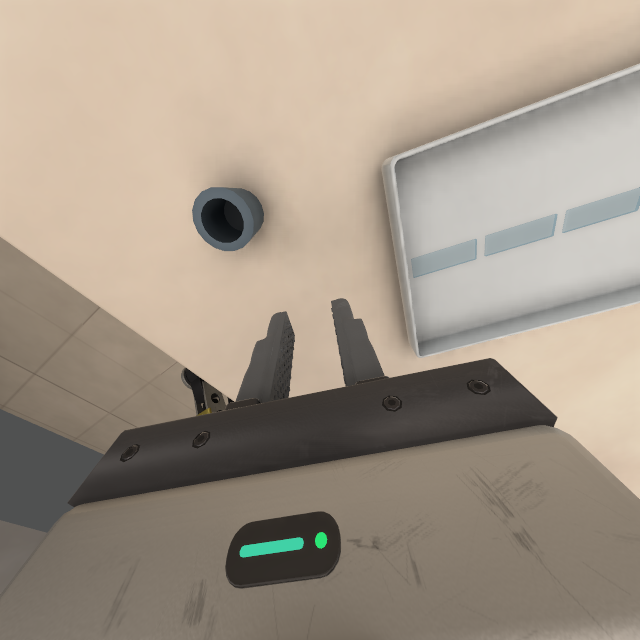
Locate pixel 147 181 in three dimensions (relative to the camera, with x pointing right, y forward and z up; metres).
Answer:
(-0.175, 0.235, 0.141)

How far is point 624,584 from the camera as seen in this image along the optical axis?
28 mm

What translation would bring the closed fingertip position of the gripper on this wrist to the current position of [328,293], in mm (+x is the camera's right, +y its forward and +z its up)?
(16, 151, 34)

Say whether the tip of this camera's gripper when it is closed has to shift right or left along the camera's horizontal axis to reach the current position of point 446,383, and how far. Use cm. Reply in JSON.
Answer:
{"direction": "right", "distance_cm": 3.7}

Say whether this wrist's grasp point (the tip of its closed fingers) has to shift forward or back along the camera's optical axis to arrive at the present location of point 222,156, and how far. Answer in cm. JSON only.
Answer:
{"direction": "forward", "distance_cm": 7.4}

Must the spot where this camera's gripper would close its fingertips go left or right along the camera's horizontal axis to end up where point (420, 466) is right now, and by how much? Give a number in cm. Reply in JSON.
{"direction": "right", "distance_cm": 2.4}

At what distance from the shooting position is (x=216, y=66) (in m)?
0.20

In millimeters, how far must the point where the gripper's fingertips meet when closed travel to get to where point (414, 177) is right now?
195

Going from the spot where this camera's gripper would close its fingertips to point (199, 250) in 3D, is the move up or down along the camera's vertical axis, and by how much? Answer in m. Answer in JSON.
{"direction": "up", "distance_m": 0.081}

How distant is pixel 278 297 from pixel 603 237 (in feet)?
1.29

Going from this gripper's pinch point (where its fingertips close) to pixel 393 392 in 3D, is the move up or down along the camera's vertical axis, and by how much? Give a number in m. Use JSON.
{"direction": "down", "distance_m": 0.020}

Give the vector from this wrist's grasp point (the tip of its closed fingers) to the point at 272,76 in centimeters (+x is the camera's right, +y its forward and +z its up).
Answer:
(-3.6, 4.6, 20.8)

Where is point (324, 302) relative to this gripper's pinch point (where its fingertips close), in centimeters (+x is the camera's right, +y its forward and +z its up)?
(1.1, 15.7, 2.3)

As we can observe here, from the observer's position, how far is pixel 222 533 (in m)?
0.04

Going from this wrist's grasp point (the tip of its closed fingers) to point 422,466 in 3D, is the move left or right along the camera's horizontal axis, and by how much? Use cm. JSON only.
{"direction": "right", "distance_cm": 2.4}

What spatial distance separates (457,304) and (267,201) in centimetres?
27.1

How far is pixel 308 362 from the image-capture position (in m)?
0.36

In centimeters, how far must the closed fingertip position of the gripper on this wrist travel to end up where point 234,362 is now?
25.2

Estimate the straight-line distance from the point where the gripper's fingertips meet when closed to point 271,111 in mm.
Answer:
201

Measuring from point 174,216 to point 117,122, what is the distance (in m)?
0.08
